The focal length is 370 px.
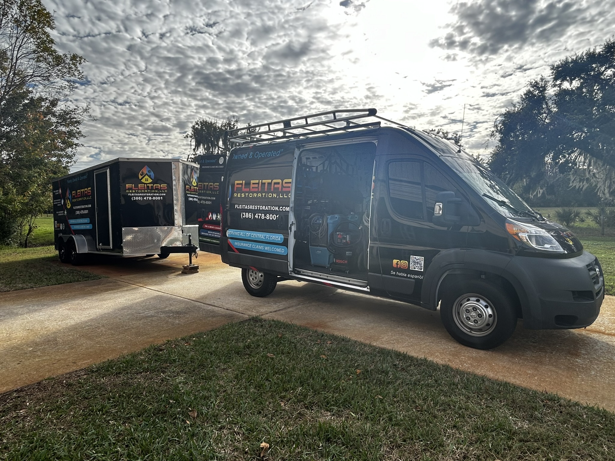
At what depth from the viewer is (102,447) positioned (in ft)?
8.04

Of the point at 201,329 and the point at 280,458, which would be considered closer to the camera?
the point at 280,458

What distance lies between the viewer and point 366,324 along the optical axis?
516 centimetres

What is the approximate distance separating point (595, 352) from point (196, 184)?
9089 millimetres

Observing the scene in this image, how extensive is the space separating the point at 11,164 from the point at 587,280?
70.2 ft

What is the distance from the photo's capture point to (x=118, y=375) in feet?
11.5

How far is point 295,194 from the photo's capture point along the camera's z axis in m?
5.89

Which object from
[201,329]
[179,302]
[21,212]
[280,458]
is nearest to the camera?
[280,458]

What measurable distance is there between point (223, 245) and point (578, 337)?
5646 mm

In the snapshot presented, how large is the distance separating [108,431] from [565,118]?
84.8 feet

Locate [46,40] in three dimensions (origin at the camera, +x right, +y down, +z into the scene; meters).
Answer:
(-12.06, -8.76, 17.02)

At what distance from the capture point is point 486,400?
120 inches

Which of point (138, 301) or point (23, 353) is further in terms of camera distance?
point (138, 301)

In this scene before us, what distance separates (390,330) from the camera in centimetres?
491

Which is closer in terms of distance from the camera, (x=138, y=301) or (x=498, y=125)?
(x=138, y=301)

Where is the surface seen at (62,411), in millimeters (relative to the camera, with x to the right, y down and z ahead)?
(-1907, 1411, 2873)

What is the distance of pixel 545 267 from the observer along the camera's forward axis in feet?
12.4

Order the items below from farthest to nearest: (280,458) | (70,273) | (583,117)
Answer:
(583,117)
(70,273)
(280,458)

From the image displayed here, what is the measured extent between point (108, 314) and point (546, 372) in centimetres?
580

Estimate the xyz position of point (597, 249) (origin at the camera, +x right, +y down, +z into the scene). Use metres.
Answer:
(10.20, 0.66, 12.98)

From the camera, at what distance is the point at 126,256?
878cm

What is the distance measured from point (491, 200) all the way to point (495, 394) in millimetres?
2161

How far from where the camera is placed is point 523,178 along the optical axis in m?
24.3
